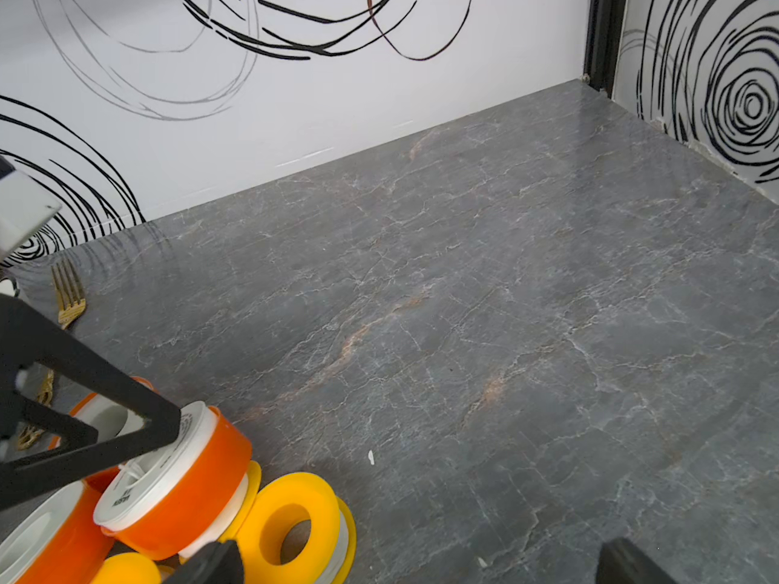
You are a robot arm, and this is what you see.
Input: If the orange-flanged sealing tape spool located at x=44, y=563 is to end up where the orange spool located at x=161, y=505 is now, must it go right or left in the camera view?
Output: right
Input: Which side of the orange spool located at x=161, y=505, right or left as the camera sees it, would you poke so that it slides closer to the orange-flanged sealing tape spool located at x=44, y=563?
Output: right
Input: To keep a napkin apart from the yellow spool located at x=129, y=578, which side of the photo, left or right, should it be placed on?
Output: right
